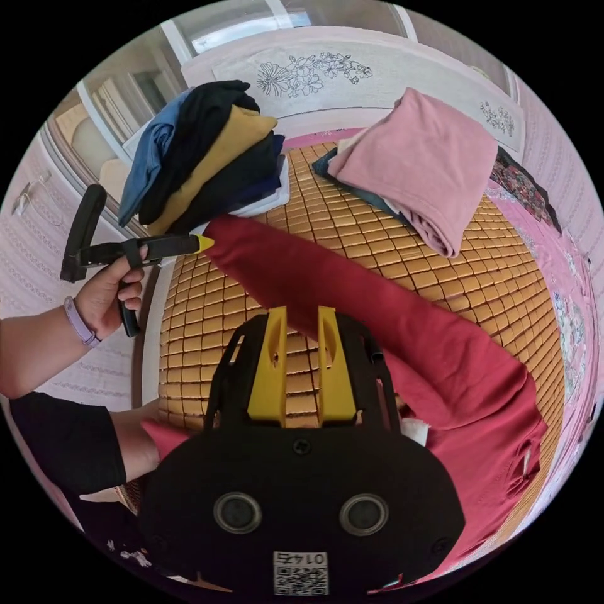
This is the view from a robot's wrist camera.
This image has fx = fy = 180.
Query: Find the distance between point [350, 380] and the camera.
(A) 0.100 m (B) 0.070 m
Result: B
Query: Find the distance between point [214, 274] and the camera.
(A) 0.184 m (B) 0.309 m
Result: B
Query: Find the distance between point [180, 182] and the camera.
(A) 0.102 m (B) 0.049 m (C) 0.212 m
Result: C
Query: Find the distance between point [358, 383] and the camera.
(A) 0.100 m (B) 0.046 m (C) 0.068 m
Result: C
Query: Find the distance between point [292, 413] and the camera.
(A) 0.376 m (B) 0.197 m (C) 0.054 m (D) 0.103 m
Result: B
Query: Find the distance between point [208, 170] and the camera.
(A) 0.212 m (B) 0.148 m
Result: A
